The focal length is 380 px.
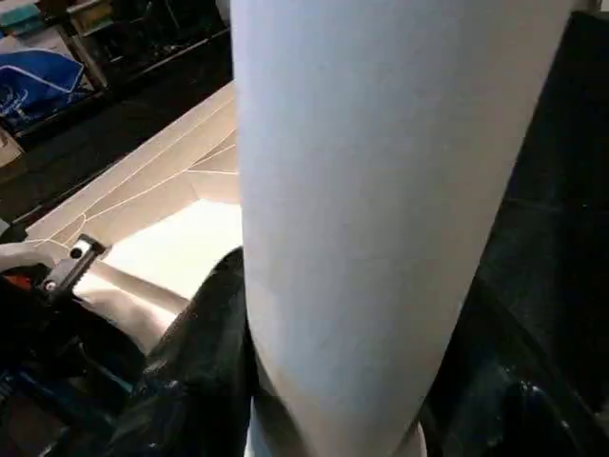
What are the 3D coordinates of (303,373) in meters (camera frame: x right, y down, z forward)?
(-0.001, 0.025, 0.066)

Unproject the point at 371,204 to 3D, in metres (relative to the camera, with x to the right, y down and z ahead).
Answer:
(0.008, -0.004, 0.049)

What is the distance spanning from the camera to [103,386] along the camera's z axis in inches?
8.67

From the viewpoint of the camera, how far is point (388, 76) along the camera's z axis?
0.136 feet

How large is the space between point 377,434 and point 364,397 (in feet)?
0.04

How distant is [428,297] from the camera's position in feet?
0.19

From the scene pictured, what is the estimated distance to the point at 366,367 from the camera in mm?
63

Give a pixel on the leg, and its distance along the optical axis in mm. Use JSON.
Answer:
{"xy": [381, 189], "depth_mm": 48}

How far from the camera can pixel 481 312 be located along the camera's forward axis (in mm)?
71

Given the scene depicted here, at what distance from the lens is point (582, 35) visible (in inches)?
16.33

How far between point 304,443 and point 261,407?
0.036ft

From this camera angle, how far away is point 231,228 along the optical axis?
34.0cm

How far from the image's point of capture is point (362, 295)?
0.183 ft

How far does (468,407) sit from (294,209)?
0.159ft

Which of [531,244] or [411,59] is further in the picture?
[531,244]

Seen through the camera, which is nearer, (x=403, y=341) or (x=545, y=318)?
(x=403, y=341)

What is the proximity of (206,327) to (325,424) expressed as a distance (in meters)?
0.03

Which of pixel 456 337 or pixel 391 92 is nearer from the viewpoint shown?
pixel 391 92
